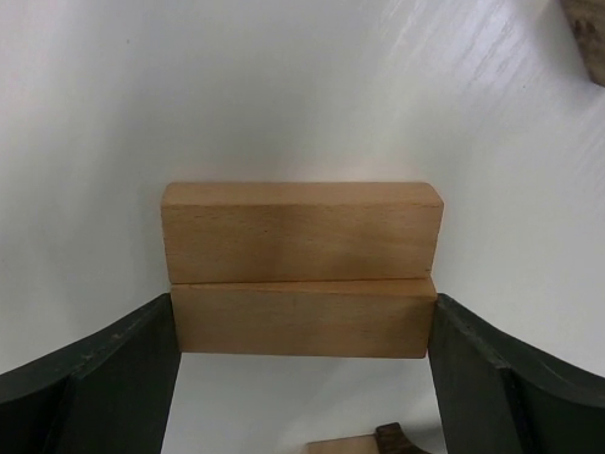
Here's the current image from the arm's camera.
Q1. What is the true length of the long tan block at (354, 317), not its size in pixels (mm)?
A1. Roughly 73 mm at its longest.

